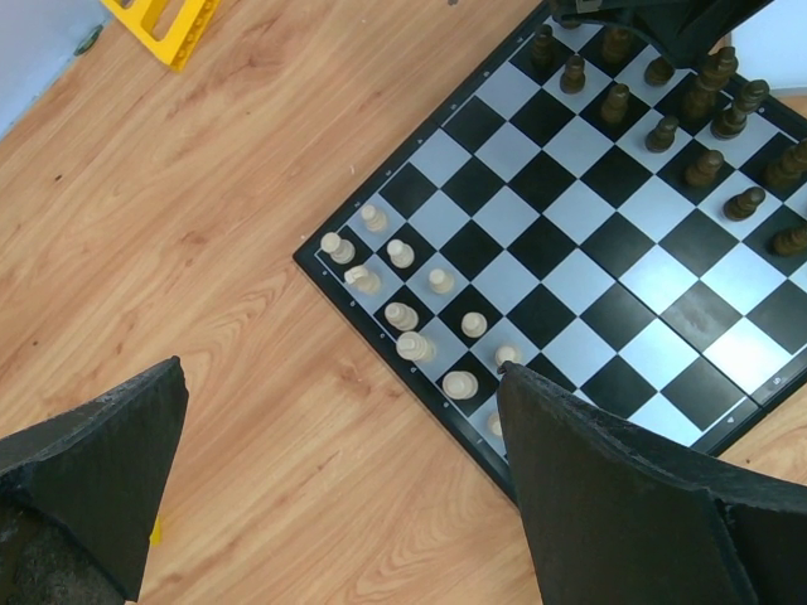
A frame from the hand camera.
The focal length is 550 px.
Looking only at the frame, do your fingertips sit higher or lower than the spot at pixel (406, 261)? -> lower
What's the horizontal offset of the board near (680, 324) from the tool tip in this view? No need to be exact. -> right 20 centimeters
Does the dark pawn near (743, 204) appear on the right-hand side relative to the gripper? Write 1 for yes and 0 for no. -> 1
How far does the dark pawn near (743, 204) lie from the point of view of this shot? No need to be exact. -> 31 centimeters
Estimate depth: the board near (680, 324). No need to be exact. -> 33 centimeters
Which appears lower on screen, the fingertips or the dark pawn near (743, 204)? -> the fingertips
